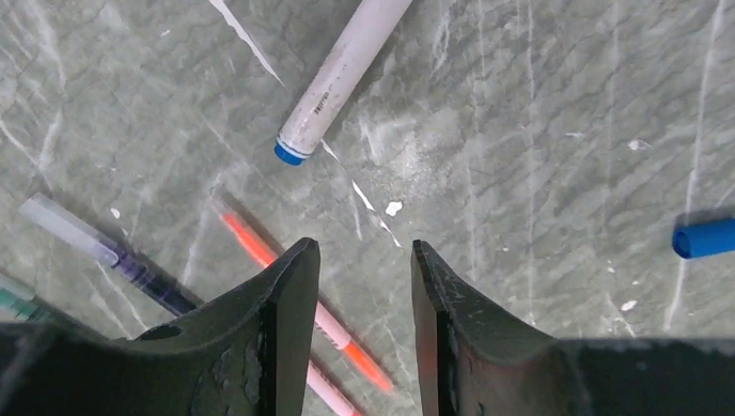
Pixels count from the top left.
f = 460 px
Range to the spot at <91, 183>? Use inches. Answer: 8.2 inches
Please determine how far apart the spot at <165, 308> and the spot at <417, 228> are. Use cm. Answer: 13.1 centimeters
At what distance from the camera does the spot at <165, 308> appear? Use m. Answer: 0.233 meters
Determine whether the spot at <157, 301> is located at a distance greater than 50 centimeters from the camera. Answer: Nope
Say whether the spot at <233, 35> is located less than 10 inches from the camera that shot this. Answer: Yep
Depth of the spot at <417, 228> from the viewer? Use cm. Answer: 22.0 centimeters
